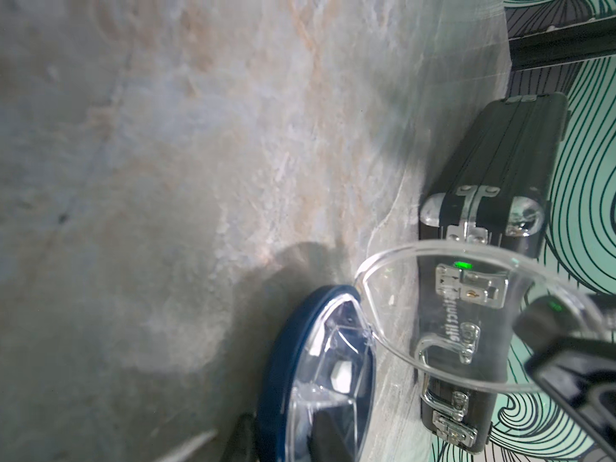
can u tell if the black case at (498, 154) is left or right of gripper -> right
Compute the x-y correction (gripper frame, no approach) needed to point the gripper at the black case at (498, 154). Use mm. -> 155 right; 58 up
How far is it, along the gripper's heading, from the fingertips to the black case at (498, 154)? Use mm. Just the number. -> 153
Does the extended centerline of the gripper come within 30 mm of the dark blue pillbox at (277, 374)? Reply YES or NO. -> YES
